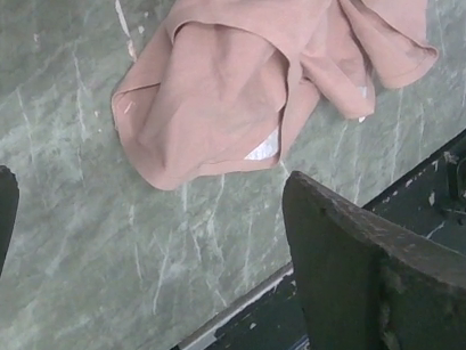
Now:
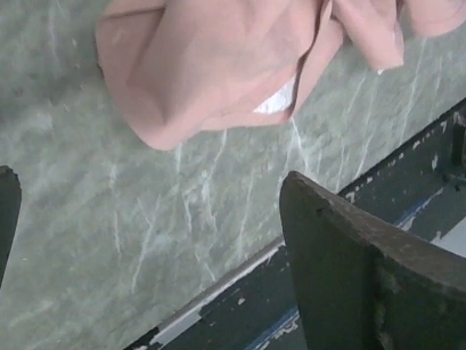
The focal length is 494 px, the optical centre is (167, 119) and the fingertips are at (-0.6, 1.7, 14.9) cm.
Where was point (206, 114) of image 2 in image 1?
[199, 161]
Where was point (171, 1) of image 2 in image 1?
[164, 79]
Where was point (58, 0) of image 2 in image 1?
[83, 84]
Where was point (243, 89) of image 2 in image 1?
[227, 141]
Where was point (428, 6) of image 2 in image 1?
[390, 63]
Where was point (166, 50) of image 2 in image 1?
[162, 115]
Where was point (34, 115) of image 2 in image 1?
[69, 168]
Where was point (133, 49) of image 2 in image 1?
[140, 115]
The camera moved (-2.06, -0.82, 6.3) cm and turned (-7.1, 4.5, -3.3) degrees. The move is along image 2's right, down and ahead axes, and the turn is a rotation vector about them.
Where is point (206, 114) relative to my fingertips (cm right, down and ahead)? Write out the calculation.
Match in image 1: (199, 161)
Lens distortion: small
Corrected for the turn = (199, 161) rotated by (7.1, -4.5, 3.3) degrees = (159, 100)
Disparity in x = 159 - 206 = -47 px
Pixels from centre = 159 - 167 = -8 px
Depth = (focal length * move right - pixels from centre * move ahead) / disparity = (494 * (-2.06) - (-8) * 6.3) / (-47) = (-1017.64 - (-50.4)) / (-47) = -967.24 / (-47) = 20.6 cm
Right of the camera = (x - centre x) * depth / focal length = (206 - 167) * 20.6 / 494 = 1.6 cm
Down from the camera = (y - centre y) * depth / focal length = (114 - 119) * 20.6 / 494 = -0.2 cm
From the fingertips = (right, down, depth) - fingertips = (1.6, -0.2, 20.6) - (-0.6, 1.7, 14.9) = (2.2, -1.9, 5.7) cm
If I closed now, would that point be between the fingertips? no
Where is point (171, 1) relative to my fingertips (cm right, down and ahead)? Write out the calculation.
Match in image 1: (164, 79)
Lens distortion: small
Corrected for the turn = (164, 79) rotated by (7.1, -4.5, 3.3) degrees = (129, 15)
Disparity in x = 129 - 171 = -42 px
Pixels from centre = 129 - 167 = -38 px
Depth = (focal length * move right - pixels from centre * move ahead) / disparity = (494 * (-2.06) - (-38) * 6.3) / (-42) = (-1017.64 - (-239.4)) / (-42) = -778.24 / (-42) = 18.5 cm
Right of the camera = (x - centre x) * depth / focal length = (171 - 167) * 18.5 / 494 = 0.1 cm
Down from the camera = (y - centre y) * depth / focal length = (1 - 119) * 18.5 / 494 = -4.4 cm
From the fingertips = (right, down, depth) - fingertips = (0.1, -4.4, 18.5) - (-0.6, 1.7, 14.9) = (0.7, -6.1, 3.6) cm
If I closed now, would that point be between the fingertips? no
